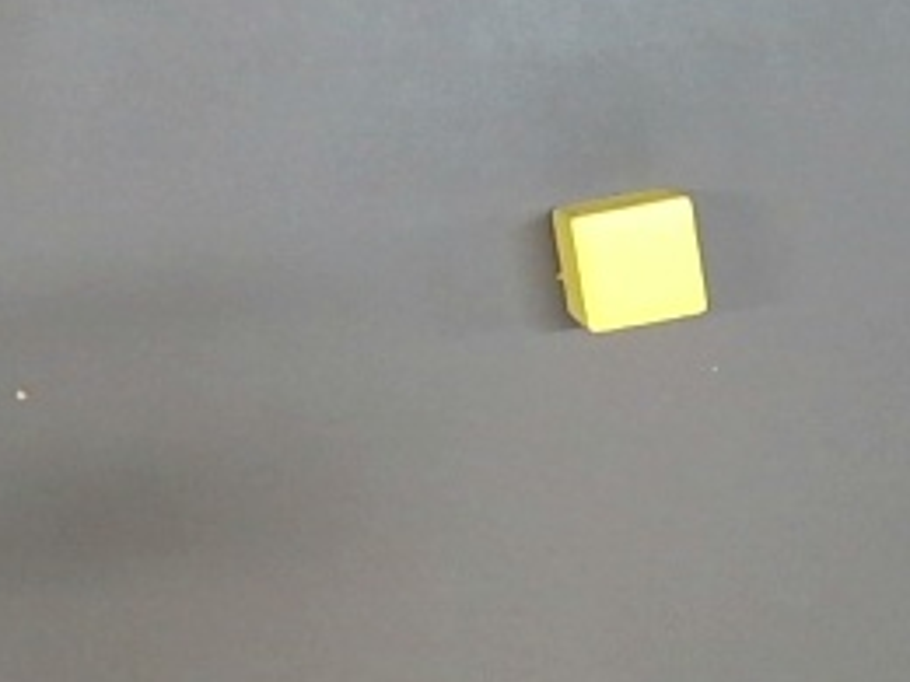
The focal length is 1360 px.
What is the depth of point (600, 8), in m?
0.577
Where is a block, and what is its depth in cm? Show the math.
Position in the image: (631, 260)
Opposite edges: (560, 272), (701, 249)
Size in the image = √((701 - 560)² + (272 - 249)²) = 143 px
Actual size ≈ 5.7 cm
Distance from the camera = focal length · actual size / size in the image = 1360 · 5.7 / 143 = 54.2 cm
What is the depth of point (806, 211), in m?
0.588
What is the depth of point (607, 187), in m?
0.588
